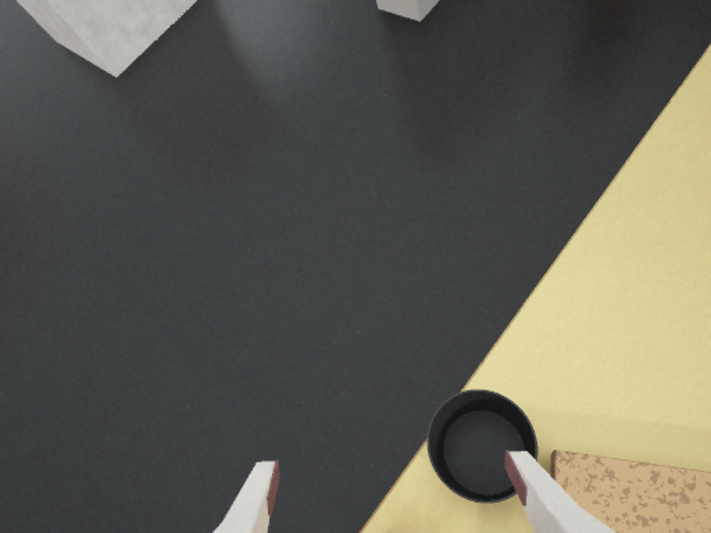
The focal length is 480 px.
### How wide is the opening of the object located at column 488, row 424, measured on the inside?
2.6 inches

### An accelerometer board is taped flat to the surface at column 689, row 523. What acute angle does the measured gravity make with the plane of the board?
90 deg

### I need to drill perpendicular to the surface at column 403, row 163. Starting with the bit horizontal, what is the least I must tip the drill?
90 deg

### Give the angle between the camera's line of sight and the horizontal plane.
60 deg

